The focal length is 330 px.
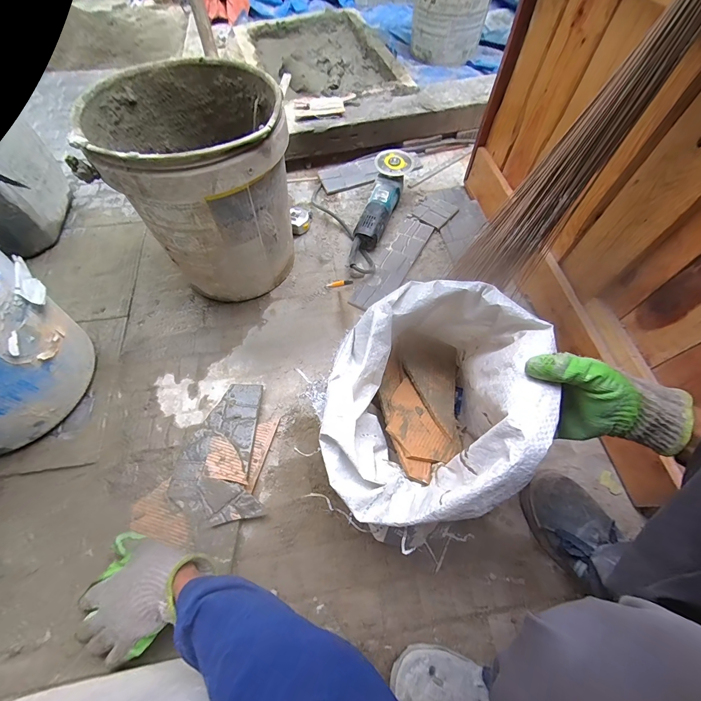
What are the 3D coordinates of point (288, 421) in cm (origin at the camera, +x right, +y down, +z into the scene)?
(-11.1, 12.7, 59.0)

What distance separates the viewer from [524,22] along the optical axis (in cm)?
62.9

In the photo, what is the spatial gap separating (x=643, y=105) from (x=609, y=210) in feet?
0.518

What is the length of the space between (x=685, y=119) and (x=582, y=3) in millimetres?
265

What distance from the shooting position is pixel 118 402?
59.7cm

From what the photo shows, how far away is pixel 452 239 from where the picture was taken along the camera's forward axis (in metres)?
0.807

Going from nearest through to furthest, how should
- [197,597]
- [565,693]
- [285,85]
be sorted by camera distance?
[565,693], [197,597], [285,85]

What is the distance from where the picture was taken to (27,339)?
1.541ft

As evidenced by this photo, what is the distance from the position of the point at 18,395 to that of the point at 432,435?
602 millimetres

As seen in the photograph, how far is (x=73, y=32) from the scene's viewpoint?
1206 millimetres

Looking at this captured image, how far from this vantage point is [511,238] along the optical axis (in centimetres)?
51.1

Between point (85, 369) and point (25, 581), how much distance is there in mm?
317

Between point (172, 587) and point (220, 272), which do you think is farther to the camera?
point (220, 272)

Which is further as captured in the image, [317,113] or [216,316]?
[317,113]

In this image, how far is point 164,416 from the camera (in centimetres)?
59.1

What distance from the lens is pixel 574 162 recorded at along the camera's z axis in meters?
0.440

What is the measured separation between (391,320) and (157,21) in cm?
189.2

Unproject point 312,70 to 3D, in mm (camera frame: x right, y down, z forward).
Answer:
(-125, -916, 1081)

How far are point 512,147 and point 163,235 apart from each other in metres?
0.736

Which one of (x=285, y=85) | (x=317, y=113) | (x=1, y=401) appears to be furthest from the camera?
(x=285, y=85)

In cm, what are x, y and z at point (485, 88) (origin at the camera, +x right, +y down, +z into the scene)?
(39.3, -76.3, 96.3)

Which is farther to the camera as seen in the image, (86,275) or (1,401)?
(86,275)

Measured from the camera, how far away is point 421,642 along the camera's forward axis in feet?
1.462
